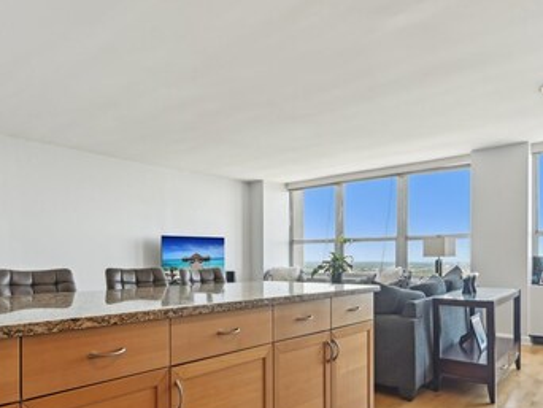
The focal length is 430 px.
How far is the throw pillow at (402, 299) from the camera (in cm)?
326.4
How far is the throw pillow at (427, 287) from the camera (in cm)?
362.2
